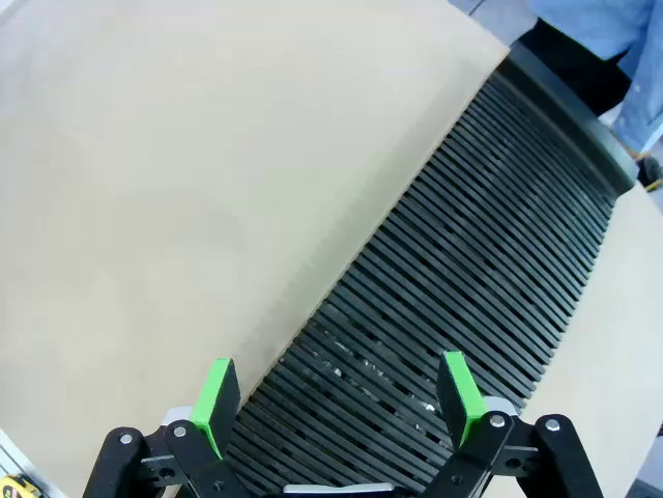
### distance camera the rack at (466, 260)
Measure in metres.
I'd estimate 0.26 metres.

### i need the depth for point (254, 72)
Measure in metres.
0.28 metres from the camera.

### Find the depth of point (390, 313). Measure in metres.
That's 0.24 metres.

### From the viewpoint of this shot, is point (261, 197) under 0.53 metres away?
Yes

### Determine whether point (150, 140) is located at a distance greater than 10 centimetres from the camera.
Yes

